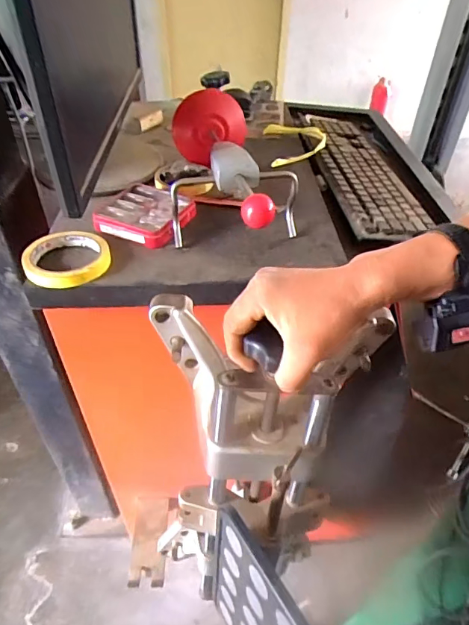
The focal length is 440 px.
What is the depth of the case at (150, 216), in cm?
59.9
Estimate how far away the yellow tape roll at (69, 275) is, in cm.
53.0
